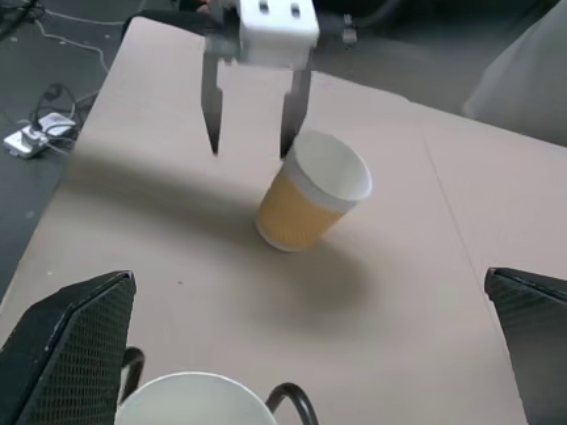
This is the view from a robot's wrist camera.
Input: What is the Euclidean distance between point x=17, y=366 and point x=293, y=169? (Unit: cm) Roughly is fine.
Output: approx. 32 cm
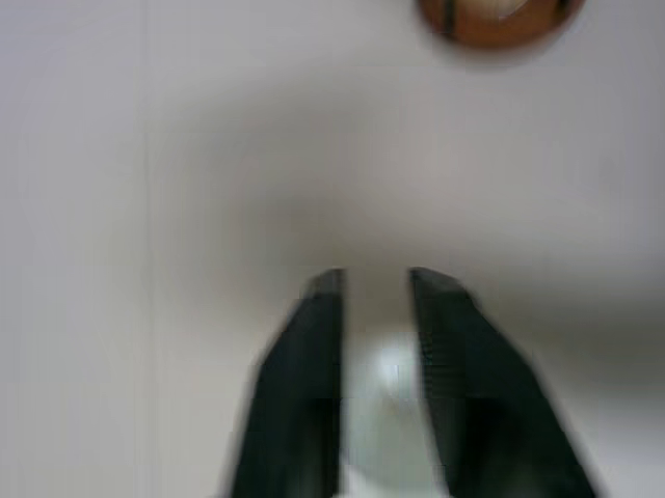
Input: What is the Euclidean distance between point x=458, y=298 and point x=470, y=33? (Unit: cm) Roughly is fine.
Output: approx. 24 cm
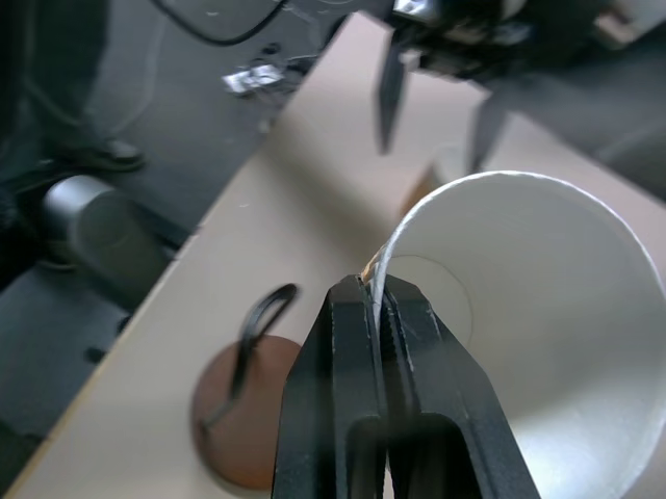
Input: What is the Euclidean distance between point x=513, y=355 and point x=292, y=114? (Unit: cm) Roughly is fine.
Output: approx. 38 cm
